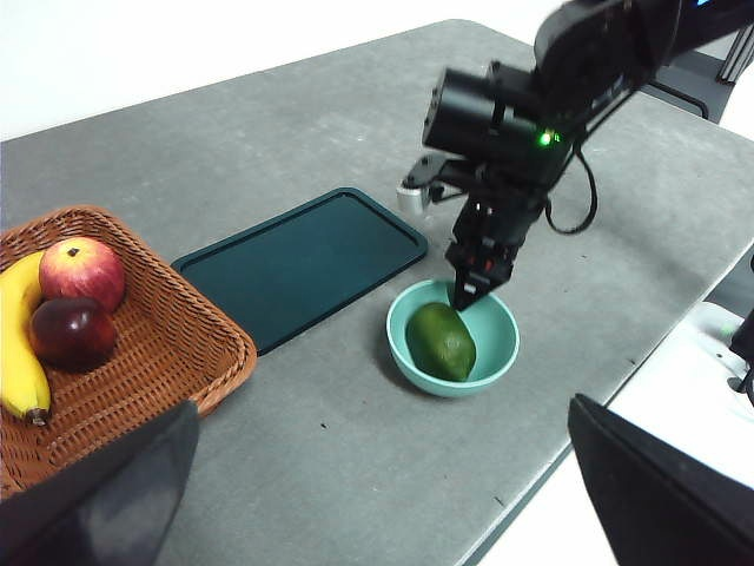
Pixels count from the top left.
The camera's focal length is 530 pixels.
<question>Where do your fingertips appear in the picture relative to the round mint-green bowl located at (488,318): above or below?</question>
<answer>In the picture, the fingertips are below the round mint-green bowl located at (488,318).</answer>
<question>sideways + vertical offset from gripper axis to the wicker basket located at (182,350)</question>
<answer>Move the gripper 7.5 inches to the left and 6.3 inches down.</answer>
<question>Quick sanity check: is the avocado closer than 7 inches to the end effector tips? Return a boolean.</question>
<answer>false</answer>
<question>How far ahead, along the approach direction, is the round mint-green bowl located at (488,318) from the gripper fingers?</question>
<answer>About 14.5 inches, forward only.</answer>
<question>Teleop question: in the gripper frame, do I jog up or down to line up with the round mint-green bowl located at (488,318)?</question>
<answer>Go down.</answer>
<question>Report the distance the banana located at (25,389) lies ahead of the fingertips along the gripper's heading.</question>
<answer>Close to 10.1 inches.</answer>
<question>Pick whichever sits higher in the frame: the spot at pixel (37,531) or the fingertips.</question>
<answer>In the frame, the fingertips appear higher than the spot at pixel (37,531).</answer>
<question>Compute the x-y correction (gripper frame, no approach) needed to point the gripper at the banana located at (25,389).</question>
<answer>In the gripper's frame, pointing the fingers straight at the banana located at (25,389) calls for a shift of 11.1 inches to the left and 6.0 inches down.</answer>
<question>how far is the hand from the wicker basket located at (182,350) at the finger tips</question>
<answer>The wicker basket is 16.5 inches away.</answer>
